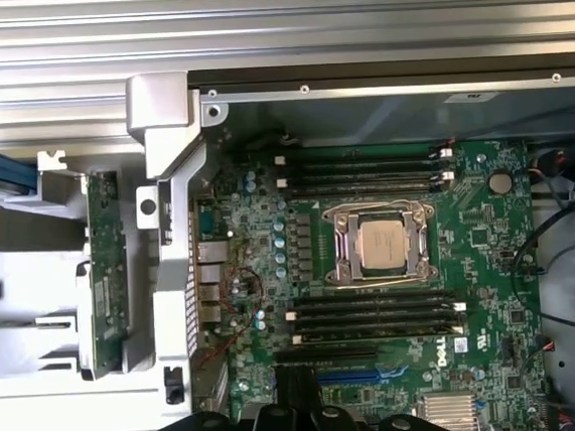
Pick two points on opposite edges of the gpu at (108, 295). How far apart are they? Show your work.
Physical size ≈ 16.4 cm
Edge pixels: (105, 172), (111, 370)
Size in the image = √((111 - 105)² + (370 - 172)²) = 198 px
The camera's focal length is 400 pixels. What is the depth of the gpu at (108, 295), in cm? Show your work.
Depth = focal length × physical size / size in the image = 400 × 16.4 / 198 = 33.1 cm
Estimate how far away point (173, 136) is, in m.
0.216
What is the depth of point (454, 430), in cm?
34.8
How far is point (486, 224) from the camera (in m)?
0.360
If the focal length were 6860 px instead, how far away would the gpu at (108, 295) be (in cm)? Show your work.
Depth = focal length × physical size / size in the image = 6860 × 16.4 / 198 = 568.2 cm
